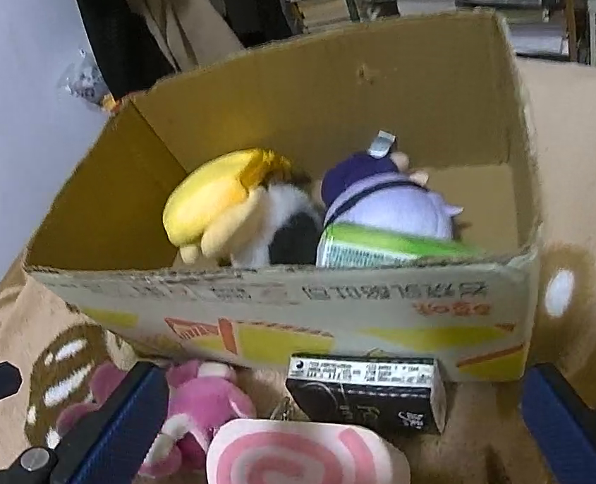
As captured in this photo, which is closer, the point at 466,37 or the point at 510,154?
the point at 466,37

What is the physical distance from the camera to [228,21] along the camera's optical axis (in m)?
1.06

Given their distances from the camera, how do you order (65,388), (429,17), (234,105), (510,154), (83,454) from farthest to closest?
(65,388) → (234,105) → (510,154) → (429,17) → (83,454)

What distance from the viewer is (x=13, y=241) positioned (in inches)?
43.33

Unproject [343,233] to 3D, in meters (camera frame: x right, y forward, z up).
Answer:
(0.016, 0.148, 0.003)

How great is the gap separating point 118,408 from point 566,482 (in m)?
0.10

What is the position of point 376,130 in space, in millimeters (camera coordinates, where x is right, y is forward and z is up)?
(47, 255, 67)

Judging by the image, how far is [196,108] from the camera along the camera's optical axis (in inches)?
10.74

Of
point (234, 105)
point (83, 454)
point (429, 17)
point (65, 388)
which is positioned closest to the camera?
point (83, 454)

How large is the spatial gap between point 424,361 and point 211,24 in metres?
1.10

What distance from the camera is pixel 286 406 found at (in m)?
0.22

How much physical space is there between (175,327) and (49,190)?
1.19m

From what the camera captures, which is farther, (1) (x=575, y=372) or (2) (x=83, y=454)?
(1) (x=575, y=372)

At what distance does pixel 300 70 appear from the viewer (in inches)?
9.19

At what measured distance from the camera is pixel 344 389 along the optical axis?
0.17 metres

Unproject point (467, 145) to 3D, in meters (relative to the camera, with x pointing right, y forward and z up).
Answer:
(0.102, 0.245, 0.059)

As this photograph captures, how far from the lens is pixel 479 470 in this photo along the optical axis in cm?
16.2

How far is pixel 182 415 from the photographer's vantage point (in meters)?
0.19

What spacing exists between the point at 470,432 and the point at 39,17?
1.37 meters

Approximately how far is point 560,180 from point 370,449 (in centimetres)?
19.7

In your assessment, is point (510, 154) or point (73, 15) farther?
point (73, 15)

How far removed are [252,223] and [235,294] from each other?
83mm

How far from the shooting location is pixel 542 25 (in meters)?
0.78
